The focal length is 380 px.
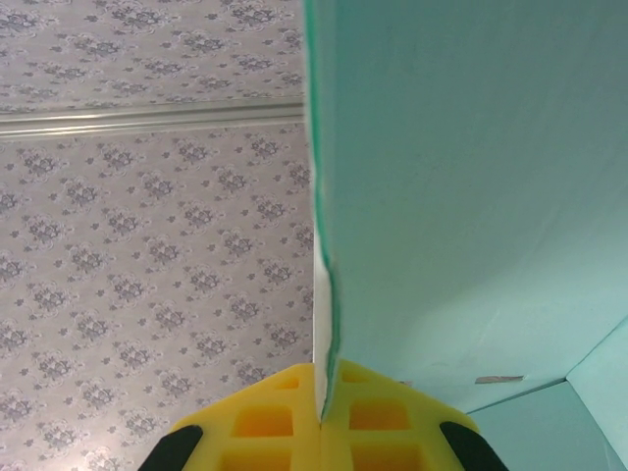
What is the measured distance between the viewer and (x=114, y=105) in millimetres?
642

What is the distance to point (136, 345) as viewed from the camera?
0.66 meters

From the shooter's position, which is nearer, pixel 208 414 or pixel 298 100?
pixel 208 414

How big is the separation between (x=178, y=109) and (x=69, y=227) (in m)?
0.28

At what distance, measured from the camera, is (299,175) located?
713mm

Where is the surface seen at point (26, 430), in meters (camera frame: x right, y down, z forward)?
(-0.477, 0.321, 0.628)

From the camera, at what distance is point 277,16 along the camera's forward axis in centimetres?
45.1

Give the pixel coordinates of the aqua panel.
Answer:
[471, 177]

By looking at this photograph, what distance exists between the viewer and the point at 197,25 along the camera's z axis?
0.45 m

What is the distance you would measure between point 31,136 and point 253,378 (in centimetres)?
56.9

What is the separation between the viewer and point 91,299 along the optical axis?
653mm

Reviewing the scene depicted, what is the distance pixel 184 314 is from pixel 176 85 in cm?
38.1

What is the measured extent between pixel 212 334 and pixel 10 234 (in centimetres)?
38.2

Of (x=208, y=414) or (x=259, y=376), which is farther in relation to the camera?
(x=259, y=376)

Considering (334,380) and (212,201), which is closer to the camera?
(334,380)

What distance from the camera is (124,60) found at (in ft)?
1.67

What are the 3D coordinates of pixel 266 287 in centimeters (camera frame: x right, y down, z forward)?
(-8.8, 9.4, 69.0)

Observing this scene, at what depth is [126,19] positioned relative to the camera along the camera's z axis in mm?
427
